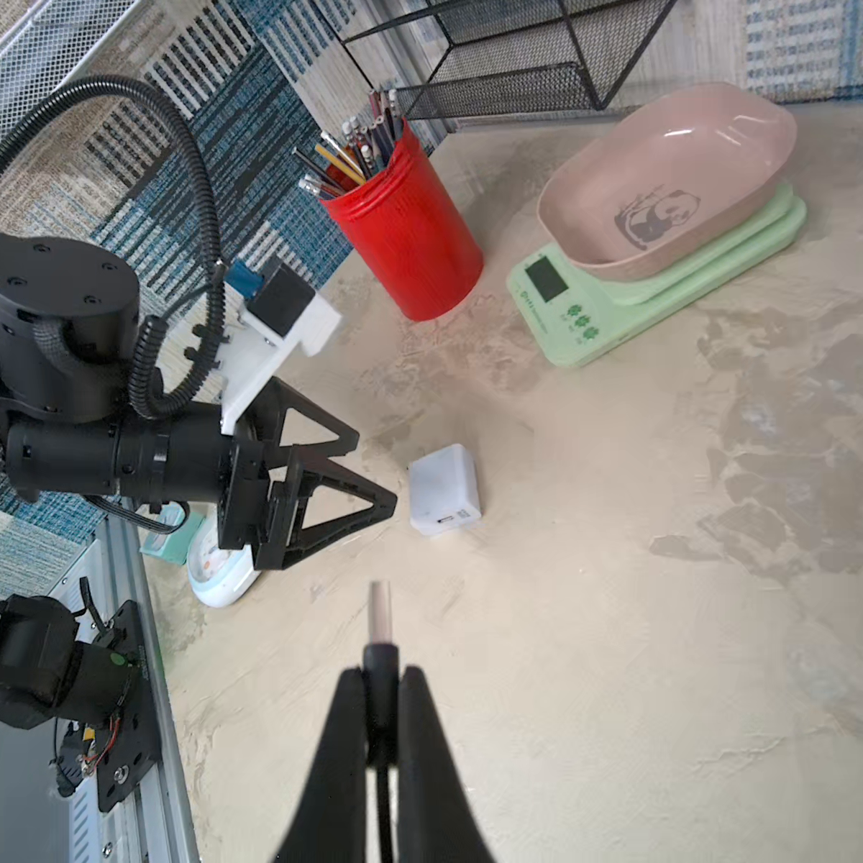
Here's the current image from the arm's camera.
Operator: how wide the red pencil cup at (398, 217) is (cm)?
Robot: Approx. 9.8 centimetres.
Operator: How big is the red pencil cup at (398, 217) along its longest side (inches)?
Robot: Approx. 5.8 inches.
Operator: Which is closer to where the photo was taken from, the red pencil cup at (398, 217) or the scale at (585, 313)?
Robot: The scale.
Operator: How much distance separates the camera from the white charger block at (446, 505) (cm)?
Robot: Approx. 36.0 centimetres.
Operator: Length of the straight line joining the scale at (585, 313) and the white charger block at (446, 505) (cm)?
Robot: Approx. 17.8 centimetres.
